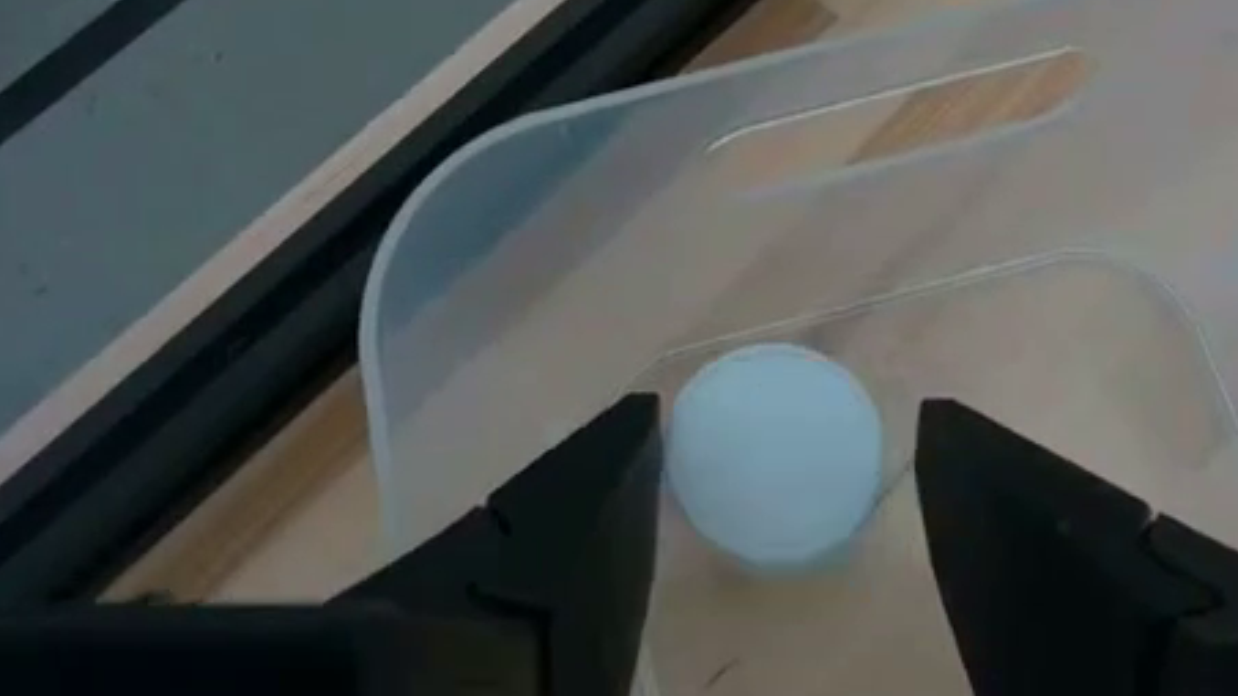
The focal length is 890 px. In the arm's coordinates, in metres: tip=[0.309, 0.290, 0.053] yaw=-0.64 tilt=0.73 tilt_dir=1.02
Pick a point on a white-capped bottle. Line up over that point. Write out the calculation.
White-capped bottle: at (773, 450)
Going straight down, the gripper lands at: (806, 448)
Gap right in the image ≈ -0.004 m
Gap up in the image ≈ -0.002 m
Image right, in the arm's axes = (cos(yaw), sin(yaw)) = (cos(-0.64), sin(-0.64)) = (0.802, -0.597)
Image up, in the arm's axes = (-sin(yaw), cos(yaw)) = (0.597, 0.802)
Move = gap right × image right + gap up × image up = -0.004 × (0.802, -0.597) + (-0.002) × (0.597, 0.802) = (-0.004, 0.001) m
New position = tip + move = (0.309, 0.290) + (-0.004, 0.001) = (0.305, 0.291) m
Distance to move = √((-0.004)² + 0.001²) = 0.004 m
Lined up already (within 0.02 m)? 0.004 < 0.02, so yes
